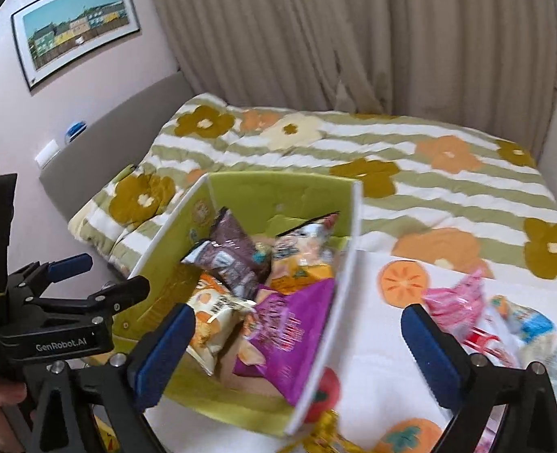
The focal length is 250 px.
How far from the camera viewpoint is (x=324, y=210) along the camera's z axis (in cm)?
36.9

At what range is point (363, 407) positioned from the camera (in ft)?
0.751

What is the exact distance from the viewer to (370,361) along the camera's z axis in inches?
10.56

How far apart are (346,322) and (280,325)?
12.8cm

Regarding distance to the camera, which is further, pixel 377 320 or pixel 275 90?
pixel 275 90

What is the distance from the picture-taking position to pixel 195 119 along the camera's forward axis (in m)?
1.159

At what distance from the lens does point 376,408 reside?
0.731ft

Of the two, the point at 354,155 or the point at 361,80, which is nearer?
the point at 354,155

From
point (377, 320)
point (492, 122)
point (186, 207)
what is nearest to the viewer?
point (377, 320)

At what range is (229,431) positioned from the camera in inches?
9.09

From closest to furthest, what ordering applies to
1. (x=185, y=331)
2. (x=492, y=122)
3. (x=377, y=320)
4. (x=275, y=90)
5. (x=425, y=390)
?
1. (x=185, y=331)
2. (x=425, y=390)
3. (x=377, y=320)
4. (x=492, y=122)
5. (x=275, y=90)

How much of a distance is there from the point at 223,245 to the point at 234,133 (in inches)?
37.77

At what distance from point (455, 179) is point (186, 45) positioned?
1602 mm

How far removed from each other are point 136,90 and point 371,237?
1.417 meters

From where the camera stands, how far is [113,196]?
2.791ft

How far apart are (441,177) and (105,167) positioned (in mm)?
1459

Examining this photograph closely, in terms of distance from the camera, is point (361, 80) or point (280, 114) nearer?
point (361, 80)

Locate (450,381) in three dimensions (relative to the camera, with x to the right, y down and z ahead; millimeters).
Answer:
(57, 52, 56)

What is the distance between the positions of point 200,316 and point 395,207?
1.988ft

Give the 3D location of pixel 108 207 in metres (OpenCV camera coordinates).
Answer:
(-0.685, -0.084, 0.827)

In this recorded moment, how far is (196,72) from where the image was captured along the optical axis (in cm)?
129.5

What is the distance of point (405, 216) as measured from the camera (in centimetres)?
62.9

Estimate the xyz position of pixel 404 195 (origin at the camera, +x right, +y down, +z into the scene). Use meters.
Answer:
(0.383, -0.098, 0.691)
